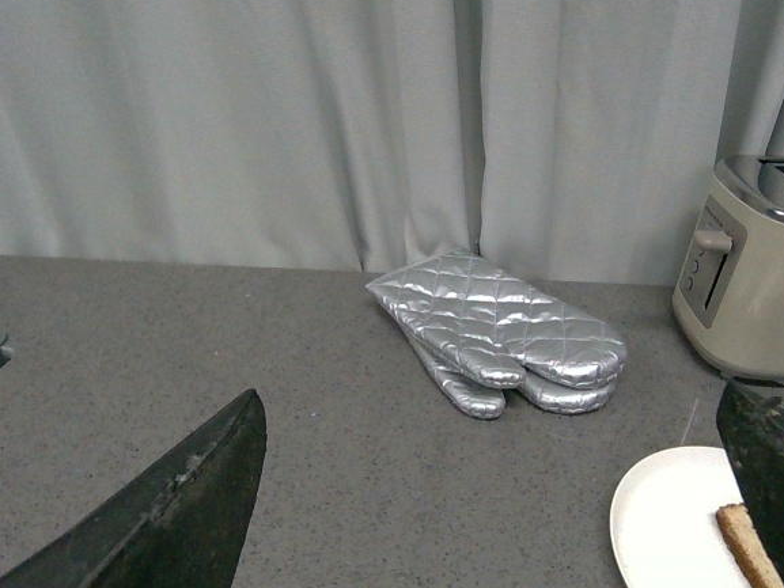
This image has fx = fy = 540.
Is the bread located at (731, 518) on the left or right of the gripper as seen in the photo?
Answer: Right
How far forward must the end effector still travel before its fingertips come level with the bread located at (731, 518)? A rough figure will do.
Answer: 0.18 m
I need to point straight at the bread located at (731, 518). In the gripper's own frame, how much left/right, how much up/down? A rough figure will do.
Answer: 0.21 m to the right and 0.26 m down
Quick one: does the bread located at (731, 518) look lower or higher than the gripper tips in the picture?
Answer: Lower
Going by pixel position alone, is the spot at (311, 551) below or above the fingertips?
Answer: Below
